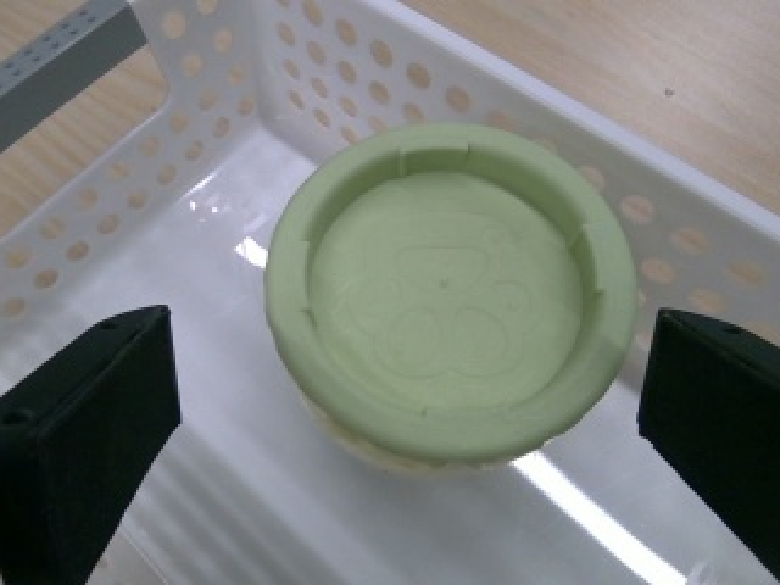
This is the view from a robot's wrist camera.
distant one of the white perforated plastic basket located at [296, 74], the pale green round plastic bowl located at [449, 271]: The white perforated plastic basket.
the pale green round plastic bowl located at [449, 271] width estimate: 8 cm.
